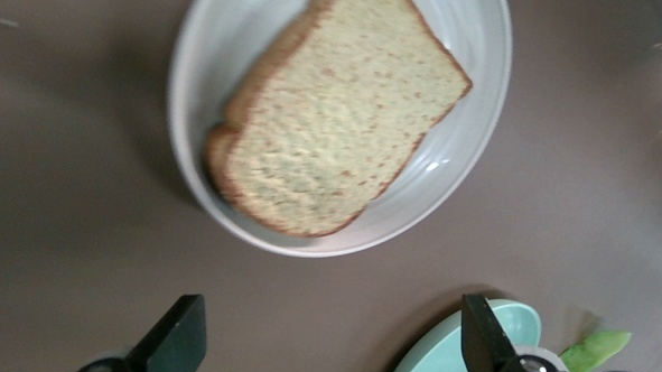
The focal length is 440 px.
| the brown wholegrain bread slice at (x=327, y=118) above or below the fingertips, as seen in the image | above |
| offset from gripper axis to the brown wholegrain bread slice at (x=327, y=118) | 0.9 centimetres to the left, then 6.7 centimetres up |
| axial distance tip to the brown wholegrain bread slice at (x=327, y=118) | 8.0 centimetres |
